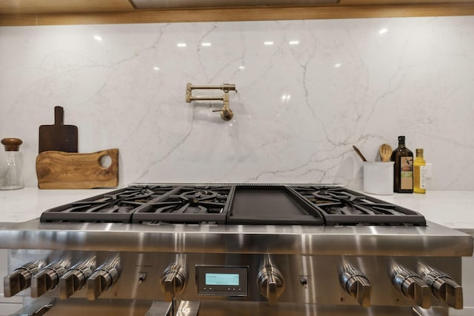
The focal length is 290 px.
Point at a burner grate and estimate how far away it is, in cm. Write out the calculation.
Position in the image: (107, 206)
Opposite edges: (40, 220), (173, 188)
Apparent span = sqrt((173 - 40)^2 + (220 - 188)^2) = 137 px
Physical span ≈ 46.8 cm
Depth = focal length * physical span / apparent span = 290 * 46.8 / 137 = 99.1 cm
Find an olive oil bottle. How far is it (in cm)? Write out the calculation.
Position in the image: (402, 168)
Opposite edges: (401, 136), (404, 192)
Apparent span = sqrt((404 - 401)^2 + (192 - 136)^2) = 56 px
Physical span ≈ 27.3 cm
Depth = focal length * physical span / apparent span = 290 * 27.3 / 56 = 141.4 cm
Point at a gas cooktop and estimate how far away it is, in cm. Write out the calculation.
Position in the image: (235, 207)
Opposite edges: (46, 210), (422, 216)
Apparent span = sqrt((422 - 46)^2 + (216 - 210)^2) = 376 px
Physical span ≈ 128.6 cm
Depth = focal length * physical span / apparent span = 290 * 128.6 / 376 = 99.2 cm
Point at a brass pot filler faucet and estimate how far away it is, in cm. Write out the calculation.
Position in the image: (224, 98)
Opposite edges: (186, 87), (232, 112)
Apparent span = sqrt((232 - 186)^2 + (112 - 87)^2) = 52 px
Physical span ≈ 26.8 cm
Depth = focal length * physical span / apparent span = 290 * 26.8 / 52 = 149.5 cm
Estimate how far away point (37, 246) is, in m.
0.782
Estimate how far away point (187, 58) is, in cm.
155.3
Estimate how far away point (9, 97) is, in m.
1.588
